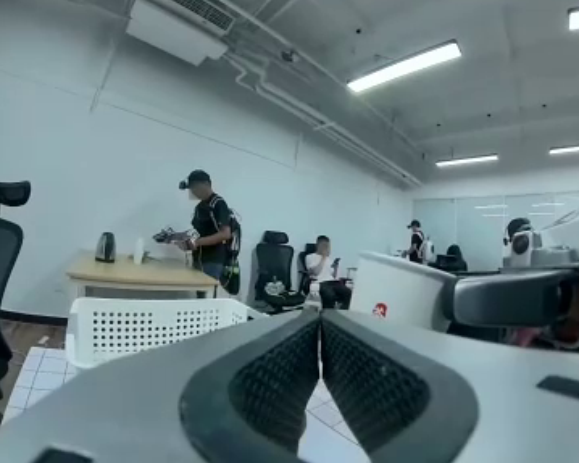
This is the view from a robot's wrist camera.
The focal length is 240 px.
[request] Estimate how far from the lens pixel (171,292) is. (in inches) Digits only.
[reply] 104.4
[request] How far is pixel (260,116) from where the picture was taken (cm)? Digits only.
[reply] 313.6
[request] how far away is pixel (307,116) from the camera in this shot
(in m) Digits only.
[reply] 3.069
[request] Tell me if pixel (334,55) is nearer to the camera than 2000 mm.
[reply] no
